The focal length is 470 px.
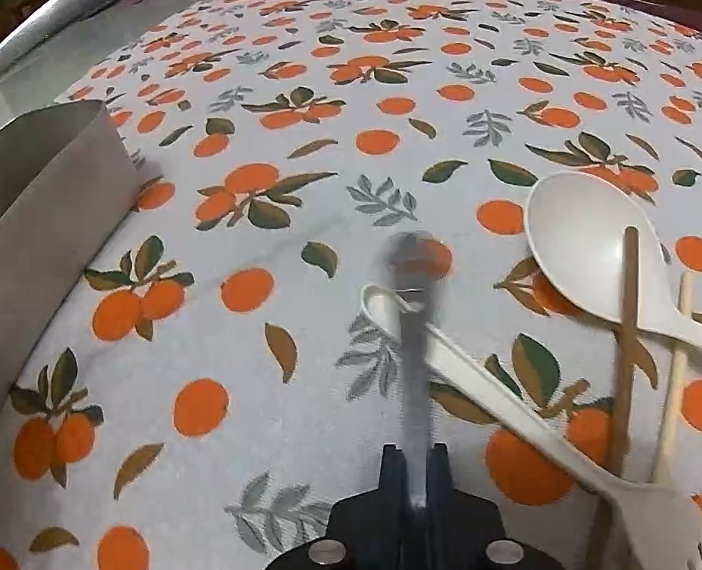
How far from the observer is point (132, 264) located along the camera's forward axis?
0.195 meters

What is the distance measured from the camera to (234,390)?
0.483 feet

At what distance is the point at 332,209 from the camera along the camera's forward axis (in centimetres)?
19.6

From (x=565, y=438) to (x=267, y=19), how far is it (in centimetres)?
44.3

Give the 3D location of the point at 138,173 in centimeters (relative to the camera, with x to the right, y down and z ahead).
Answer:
(-12.3, -6.7, 24.5)

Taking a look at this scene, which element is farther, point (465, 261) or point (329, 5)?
point (329, 5)

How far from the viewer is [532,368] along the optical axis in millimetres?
137

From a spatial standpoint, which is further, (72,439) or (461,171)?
(461,171)

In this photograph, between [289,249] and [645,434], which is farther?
[289,249]

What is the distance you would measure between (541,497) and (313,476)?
0.065m

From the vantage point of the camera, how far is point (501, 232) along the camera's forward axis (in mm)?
176

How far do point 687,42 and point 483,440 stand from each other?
0.462 metres

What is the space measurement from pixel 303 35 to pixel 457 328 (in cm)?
30.9

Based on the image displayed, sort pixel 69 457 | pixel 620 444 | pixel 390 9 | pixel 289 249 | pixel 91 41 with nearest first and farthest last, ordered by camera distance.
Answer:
pixel 620 444 → pixel 69 457 → pixel 289 249 → pixel 390 9 → pixel 91 41

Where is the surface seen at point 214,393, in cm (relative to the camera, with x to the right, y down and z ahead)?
(-4.6, 3.5, 14.8)

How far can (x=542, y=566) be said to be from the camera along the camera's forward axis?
0.210 feet

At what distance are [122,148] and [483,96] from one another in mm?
198

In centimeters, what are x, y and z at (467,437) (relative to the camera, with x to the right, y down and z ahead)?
(3.3, 4.4, 12.6)

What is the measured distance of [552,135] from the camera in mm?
217

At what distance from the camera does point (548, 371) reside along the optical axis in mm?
136

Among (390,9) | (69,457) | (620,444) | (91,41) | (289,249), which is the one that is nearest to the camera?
(620,444)

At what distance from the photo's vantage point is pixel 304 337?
0.514 ft

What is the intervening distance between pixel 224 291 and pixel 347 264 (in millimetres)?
49
